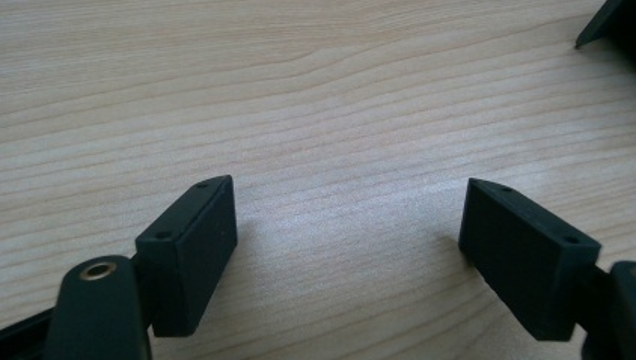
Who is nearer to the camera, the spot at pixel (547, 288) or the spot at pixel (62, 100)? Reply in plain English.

That would be the spot at pixel (547, 288).

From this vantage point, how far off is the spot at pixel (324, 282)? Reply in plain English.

Roughly 10.0 cm.

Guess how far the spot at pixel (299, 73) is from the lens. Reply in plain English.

Close to 14.1 cm.

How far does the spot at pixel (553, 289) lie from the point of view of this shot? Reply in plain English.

6.3 cm, roughly.

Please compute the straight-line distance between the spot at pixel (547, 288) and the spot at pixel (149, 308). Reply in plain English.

The distance is about 7.8 cm.

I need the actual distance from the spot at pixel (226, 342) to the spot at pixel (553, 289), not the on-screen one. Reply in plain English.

It's about 8.1 cm.

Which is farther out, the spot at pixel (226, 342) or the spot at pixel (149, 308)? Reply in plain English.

The spot at pixel (226, 342) is further away.

